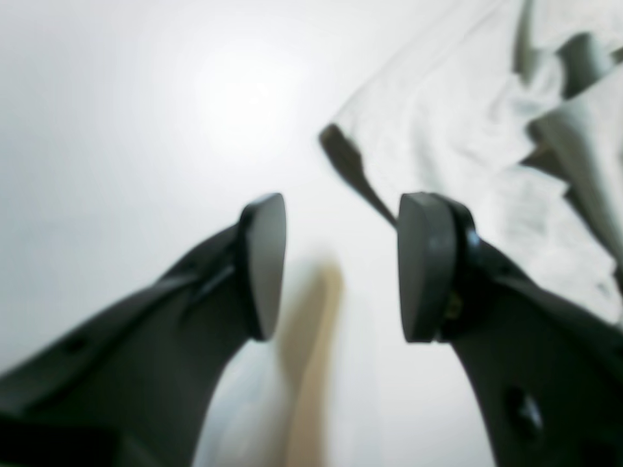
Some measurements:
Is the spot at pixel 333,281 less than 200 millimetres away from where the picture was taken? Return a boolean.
true

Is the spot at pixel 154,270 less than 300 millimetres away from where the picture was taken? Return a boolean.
true

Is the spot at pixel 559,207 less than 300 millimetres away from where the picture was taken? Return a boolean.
true

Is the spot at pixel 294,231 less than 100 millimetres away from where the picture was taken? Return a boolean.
false

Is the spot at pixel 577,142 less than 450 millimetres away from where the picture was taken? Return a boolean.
true

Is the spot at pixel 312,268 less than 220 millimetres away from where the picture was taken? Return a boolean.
true

